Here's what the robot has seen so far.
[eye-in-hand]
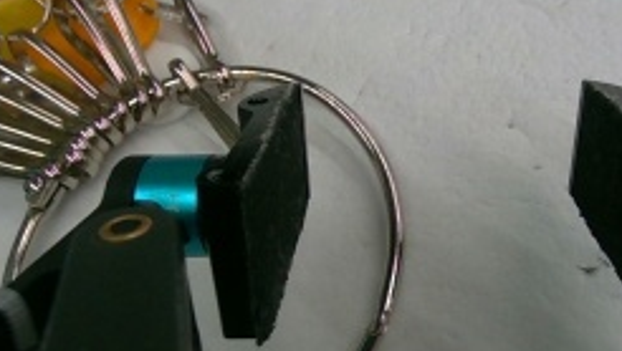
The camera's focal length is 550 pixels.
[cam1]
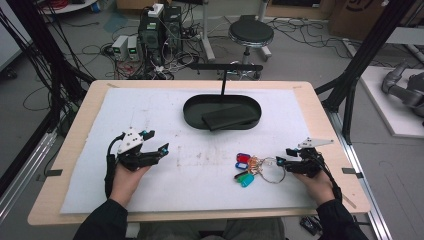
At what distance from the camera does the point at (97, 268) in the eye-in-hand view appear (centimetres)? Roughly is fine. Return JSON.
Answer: {"result_cm": 7}
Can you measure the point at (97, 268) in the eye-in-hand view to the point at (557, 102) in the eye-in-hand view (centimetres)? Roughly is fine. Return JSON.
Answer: {"result_cm": 10}
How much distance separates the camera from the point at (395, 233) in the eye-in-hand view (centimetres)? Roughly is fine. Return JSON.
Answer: {"result_cm": 11}
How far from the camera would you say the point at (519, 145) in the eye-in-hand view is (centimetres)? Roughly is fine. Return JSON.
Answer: {"result_cm": 12}
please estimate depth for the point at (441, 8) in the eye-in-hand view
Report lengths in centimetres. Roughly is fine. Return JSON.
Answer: {"result_cm": 14}
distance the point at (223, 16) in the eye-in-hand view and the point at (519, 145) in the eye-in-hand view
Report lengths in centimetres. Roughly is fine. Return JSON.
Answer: {"result_cm": 9}
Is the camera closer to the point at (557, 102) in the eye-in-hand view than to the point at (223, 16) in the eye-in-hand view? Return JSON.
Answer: {"result": true}
